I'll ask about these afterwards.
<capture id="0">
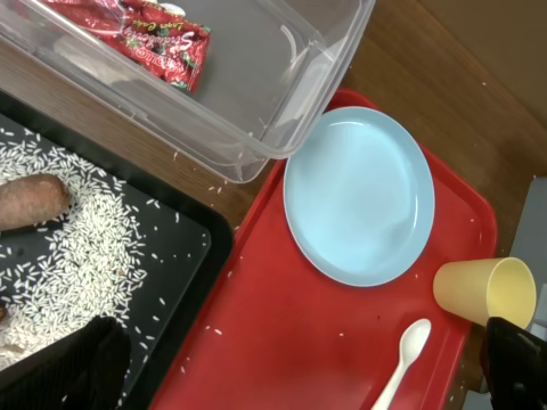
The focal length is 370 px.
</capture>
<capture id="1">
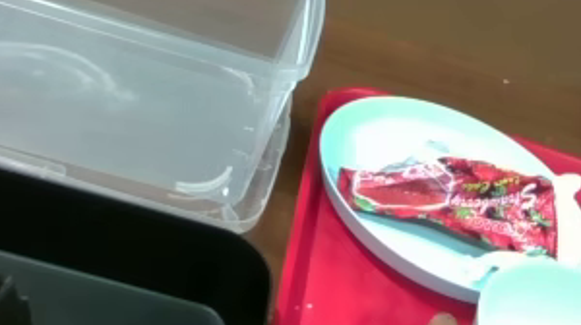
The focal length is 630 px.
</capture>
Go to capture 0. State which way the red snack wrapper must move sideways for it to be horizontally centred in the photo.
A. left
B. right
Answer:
B
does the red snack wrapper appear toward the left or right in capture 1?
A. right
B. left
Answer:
A
